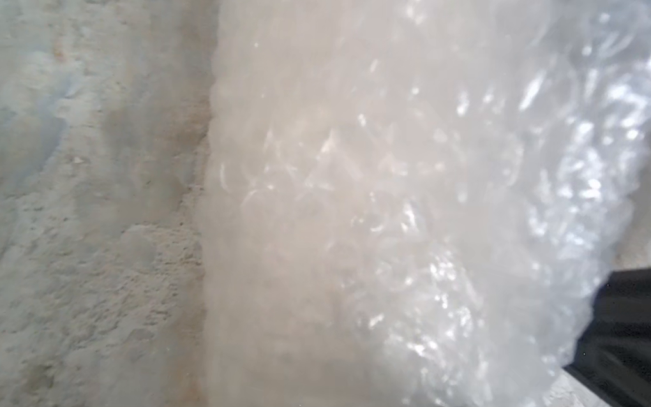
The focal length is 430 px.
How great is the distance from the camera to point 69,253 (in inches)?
4.28

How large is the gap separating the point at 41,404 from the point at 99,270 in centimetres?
3.2

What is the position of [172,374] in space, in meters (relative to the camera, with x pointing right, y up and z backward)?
(-0.042, -0.043, -0.117)

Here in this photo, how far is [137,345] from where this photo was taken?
0.375 ft

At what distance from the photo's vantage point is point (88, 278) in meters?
0.110

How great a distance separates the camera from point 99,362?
110 mm

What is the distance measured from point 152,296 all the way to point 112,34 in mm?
68

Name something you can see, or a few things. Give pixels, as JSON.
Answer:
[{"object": "rolled bubble wrap", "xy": [376, 193]}]

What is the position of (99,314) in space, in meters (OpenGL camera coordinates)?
(-0.059, -0.027, -0.111)

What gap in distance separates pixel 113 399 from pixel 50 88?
77mm

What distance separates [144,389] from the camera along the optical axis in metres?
0.114

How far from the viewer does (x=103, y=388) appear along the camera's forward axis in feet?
0.362

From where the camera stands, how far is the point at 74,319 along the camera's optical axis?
0.108 metres

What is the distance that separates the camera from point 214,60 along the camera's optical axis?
0.409 feet
